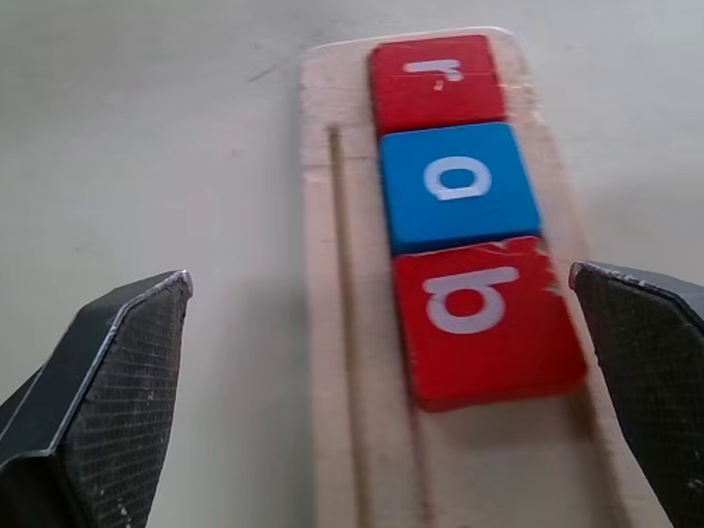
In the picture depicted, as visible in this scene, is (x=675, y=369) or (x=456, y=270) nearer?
(x=675, y=369)

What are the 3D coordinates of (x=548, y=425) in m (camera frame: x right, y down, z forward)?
(0.037, 0.030, 0.106)

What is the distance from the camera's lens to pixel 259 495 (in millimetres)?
103

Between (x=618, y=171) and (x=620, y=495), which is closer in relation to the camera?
(x=620, y=495)

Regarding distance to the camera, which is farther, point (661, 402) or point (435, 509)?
point (435, 509)

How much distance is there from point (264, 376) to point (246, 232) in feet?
0.12

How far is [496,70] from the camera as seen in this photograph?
0.15 meters

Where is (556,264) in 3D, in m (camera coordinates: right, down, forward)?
(0.045, 0.000, 0.123)

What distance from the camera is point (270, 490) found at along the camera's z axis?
10.3 cm

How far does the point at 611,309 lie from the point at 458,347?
2.8 cm

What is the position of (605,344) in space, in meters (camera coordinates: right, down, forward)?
(0.040, 0.013, 0.091)

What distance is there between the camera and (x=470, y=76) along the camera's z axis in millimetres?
144

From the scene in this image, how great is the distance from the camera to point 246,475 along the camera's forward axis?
0.10 m

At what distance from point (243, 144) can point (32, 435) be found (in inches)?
4.30

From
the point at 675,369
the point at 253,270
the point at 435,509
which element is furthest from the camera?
the point at 253,270

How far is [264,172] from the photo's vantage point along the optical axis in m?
0.14

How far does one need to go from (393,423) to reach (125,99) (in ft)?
0.42

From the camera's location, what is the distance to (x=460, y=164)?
5.02 inches

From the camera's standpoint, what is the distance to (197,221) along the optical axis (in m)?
0.14

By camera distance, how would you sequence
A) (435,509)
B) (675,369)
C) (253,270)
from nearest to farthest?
(675,369), (435,509), (253,270)

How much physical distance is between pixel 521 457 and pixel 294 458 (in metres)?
0.04

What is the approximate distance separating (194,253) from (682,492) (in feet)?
0.35

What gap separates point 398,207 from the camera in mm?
123
